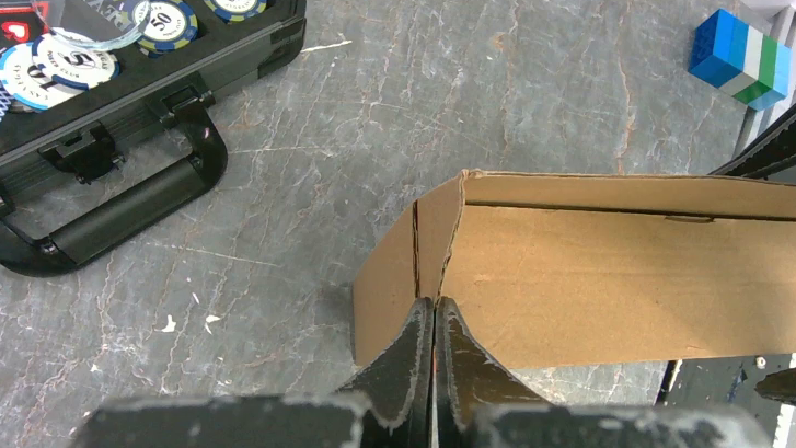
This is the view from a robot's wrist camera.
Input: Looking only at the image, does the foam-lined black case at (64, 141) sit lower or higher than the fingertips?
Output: In the image, the foam-lined black case at (64, 141) appears higher than the fingertips.
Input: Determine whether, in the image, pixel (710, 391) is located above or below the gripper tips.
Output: Pixel (710, 391) appears below the gripper tips in the image.
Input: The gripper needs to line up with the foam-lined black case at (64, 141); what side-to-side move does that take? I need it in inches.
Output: 8.0 in to the left, more or less.
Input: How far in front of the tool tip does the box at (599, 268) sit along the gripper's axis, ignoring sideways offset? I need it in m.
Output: 0.029 m from the fingertips.
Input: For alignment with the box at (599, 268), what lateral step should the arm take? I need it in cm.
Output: From here, 6.4 cm to the right.
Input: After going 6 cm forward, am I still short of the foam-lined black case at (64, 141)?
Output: Yes
